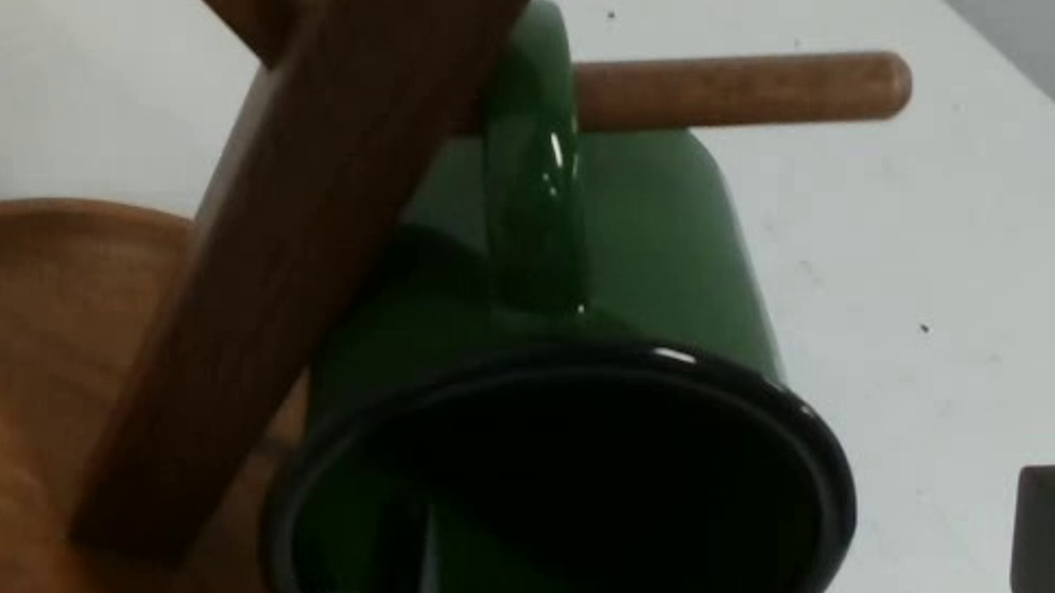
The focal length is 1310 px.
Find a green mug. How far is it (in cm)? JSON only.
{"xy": [545, 376], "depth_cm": 16.4}
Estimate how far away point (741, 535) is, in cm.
21.9
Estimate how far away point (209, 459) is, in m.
0.22
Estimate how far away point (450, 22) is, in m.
0.15
